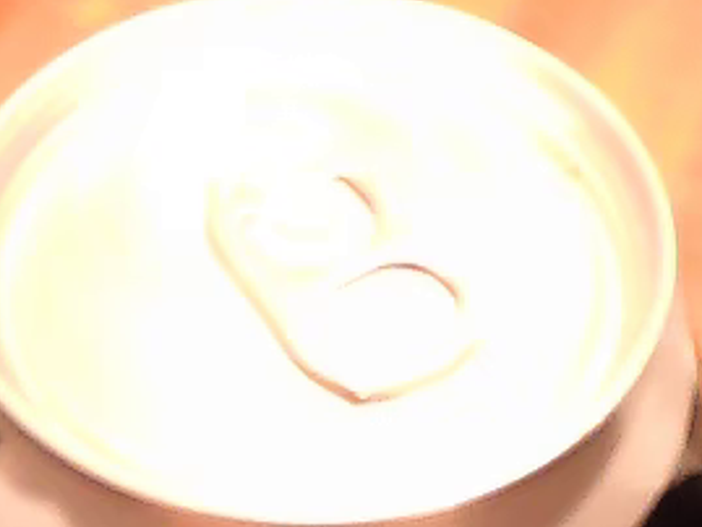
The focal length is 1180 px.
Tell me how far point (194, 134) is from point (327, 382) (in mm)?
27

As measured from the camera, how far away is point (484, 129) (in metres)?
0.097

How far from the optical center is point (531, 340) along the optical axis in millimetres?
84

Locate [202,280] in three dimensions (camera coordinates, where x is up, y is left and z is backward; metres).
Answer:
(-0.001, 0.011, -0.086)

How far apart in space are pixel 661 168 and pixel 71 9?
30.0 cm

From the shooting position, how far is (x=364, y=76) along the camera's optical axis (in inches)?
3.97

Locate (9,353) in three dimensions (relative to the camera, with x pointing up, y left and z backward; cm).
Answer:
(-0.6, 2.4, -8.2)

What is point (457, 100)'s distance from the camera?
0.099 metres

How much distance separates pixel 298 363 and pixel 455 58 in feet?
0.113

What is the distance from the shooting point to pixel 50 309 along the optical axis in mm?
85

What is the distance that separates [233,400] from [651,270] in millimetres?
32

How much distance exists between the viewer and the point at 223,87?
100 millimetres

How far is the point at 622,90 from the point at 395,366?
492mm

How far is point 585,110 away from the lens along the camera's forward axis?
0.320 ft

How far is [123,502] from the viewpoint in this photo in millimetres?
77

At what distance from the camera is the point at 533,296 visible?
87 mm

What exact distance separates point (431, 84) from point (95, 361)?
0.038 m

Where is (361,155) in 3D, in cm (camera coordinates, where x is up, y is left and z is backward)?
(0.9, -0.1, -9.5)
